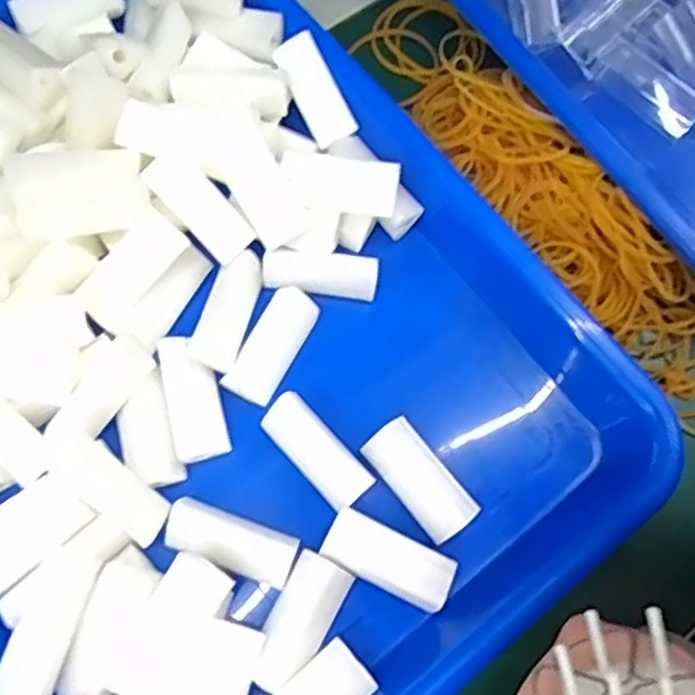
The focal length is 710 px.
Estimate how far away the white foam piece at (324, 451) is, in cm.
26.0
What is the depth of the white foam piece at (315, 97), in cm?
29.6
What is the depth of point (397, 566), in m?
0.24
